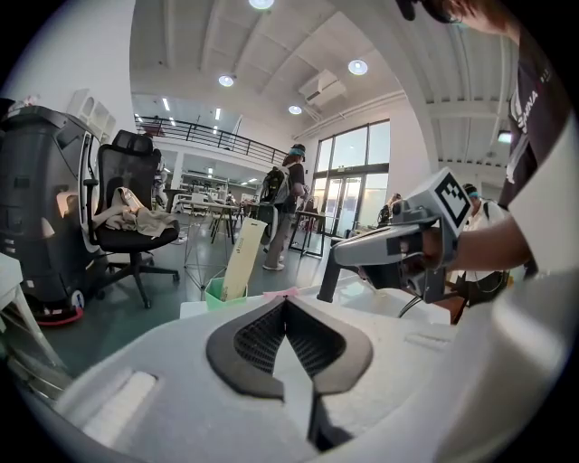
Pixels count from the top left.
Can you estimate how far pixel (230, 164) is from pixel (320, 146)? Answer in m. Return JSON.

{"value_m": 4.15}

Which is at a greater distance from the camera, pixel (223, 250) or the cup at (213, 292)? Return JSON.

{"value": "pixel (223, 250)"}

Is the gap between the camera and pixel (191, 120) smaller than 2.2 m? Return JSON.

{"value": false}

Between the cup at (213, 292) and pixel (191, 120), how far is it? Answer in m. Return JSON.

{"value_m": 7.39}

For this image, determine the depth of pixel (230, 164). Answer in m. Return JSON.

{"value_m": 5.14}

